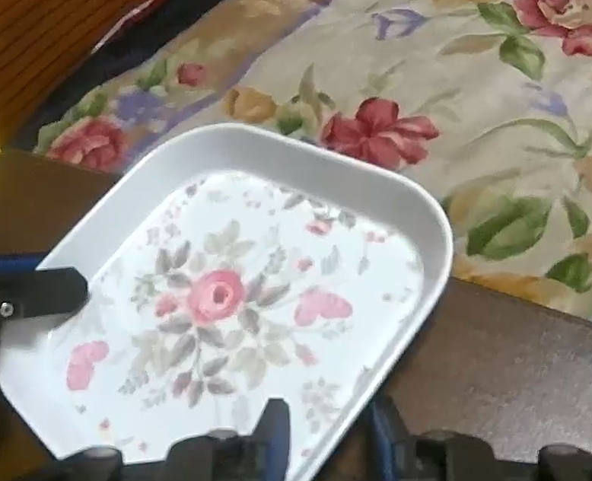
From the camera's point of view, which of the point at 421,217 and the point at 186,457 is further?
the point at 421,217

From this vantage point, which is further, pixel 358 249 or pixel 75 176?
pixel 75 176

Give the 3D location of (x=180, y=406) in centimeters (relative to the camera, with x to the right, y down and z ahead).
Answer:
(-3.6, 5.0, 16.4)

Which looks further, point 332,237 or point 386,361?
point 332,237

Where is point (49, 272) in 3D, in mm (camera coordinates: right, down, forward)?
(-90, 11, 190)

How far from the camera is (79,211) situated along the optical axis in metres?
0.263

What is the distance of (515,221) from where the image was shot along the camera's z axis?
509 mm

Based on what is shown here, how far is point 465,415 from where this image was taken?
0.150 meters

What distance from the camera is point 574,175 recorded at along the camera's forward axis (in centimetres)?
52.4

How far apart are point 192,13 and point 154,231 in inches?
28.46

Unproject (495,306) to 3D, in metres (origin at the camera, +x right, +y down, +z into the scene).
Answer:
(0.063, 0.020, 0.168)

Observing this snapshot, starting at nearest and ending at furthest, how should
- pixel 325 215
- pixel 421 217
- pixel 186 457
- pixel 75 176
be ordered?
pixel 186 457, pixel 421 217, pixel 325 215, pixel 75 176

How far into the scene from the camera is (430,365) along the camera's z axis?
0.160 meters

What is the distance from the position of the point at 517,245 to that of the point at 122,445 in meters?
0.430

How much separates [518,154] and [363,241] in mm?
442

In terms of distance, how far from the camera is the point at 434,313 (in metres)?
0.166

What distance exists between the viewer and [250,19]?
809mm

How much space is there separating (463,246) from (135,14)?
0.675 metres

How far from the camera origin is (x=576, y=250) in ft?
1.560

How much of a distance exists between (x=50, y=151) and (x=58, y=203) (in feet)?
1.467

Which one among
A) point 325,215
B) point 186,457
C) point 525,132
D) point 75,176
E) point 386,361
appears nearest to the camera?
point 186,457

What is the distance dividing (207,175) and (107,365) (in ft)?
0.280

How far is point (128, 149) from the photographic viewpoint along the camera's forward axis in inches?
26.26
